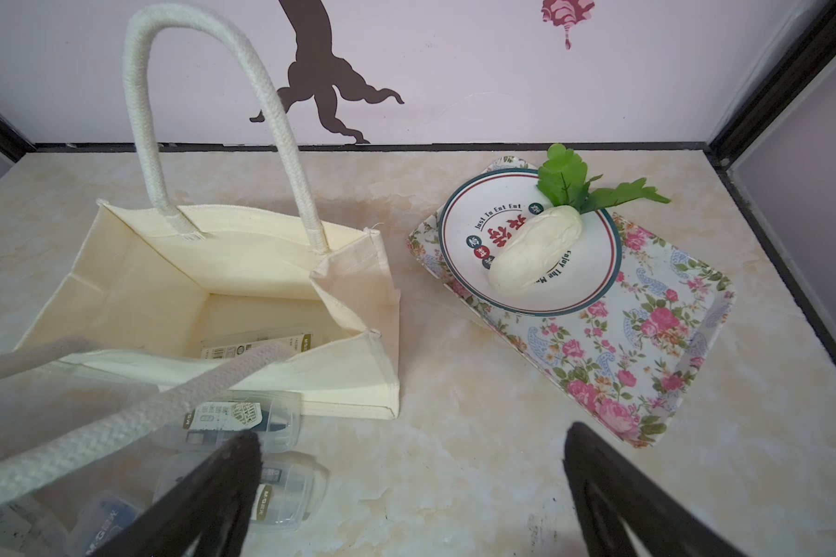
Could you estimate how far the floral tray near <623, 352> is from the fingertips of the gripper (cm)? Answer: 30.2 cm.
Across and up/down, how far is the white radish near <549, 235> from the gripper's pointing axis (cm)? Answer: Aligning the claw with the white radish near <549, 235> in the gripper's frame takes 14.0 cm to the right and 2.8 cm down.
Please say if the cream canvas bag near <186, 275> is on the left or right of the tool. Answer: The cream canvas bag near <186, 275>? left.
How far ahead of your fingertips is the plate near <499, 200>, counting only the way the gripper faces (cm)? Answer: About 33.9 cm, forward only.
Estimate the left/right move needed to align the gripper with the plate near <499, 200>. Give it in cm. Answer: Probably 11.0 cm to the right.
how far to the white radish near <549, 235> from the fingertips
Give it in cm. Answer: My estimate: 28.3 cm.
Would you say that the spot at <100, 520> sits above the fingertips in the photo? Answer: No.
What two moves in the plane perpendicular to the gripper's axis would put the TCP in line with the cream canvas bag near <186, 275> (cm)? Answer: Go 22.7 cm to the left and 5.7 cm down.
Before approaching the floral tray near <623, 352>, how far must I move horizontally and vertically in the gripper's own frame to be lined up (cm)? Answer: In the tool frame, pointing the fingers straight at the floral tray near <623, 352> calls for a shift of 20.8 cm to the right and 12.1 cm down.
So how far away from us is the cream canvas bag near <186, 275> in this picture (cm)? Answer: That's 31.0 cm.
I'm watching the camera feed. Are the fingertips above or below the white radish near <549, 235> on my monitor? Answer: In the image, the fingertips are below the white radish near <549, 235>.
